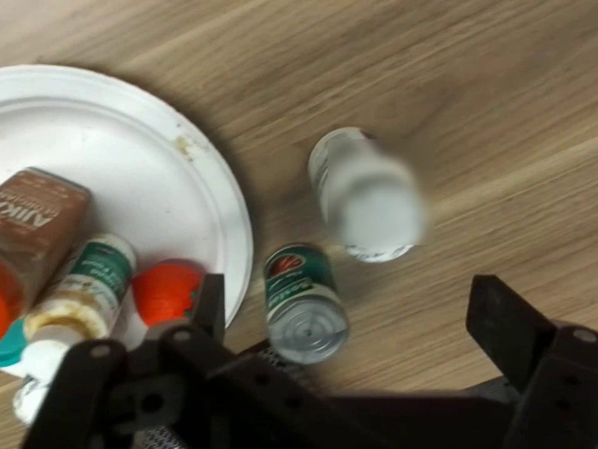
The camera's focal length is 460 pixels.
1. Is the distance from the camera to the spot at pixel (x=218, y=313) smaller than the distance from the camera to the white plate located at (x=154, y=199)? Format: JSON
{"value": true}
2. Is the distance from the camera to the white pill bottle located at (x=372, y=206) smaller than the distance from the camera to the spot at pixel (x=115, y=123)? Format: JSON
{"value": true}
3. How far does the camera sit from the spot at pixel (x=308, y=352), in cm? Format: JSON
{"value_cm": 26.2}
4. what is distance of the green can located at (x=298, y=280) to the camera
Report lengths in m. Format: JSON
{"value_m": 0.266}
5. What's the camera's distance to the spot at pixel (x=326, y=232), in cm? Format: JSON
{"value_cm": 30.3}
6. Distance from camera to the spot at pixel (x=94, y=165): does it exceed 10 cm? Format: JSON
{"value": true}
